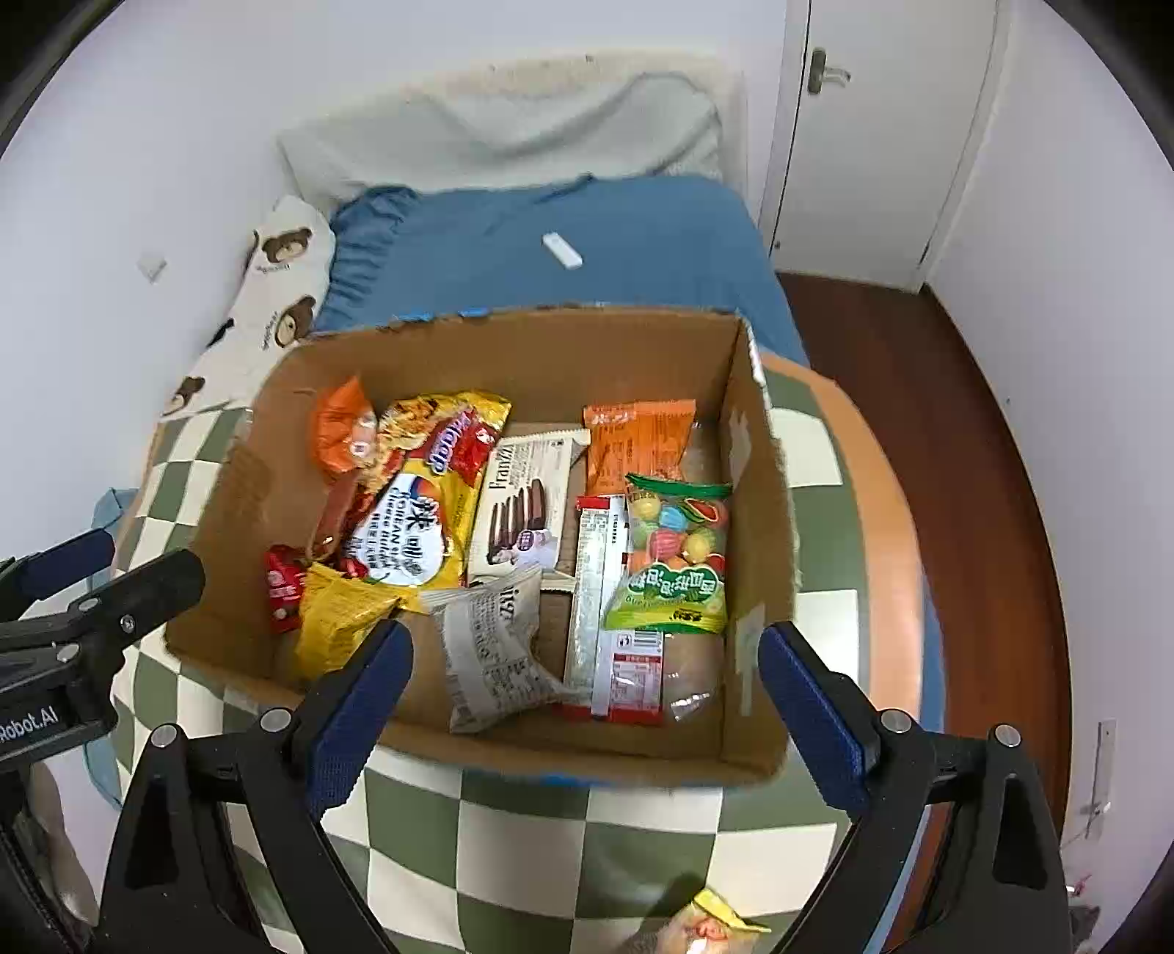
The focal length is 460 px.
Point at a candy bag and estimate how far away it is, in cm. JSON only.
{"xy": [670, 588], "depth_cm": 23.4}
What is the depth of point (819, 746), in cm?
7.1
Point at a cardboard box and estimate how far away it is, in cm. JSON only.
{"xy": [556, 362], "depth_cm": 29.8}
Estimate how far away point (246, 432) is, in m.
0.259
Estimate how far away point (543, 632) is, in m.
0.268
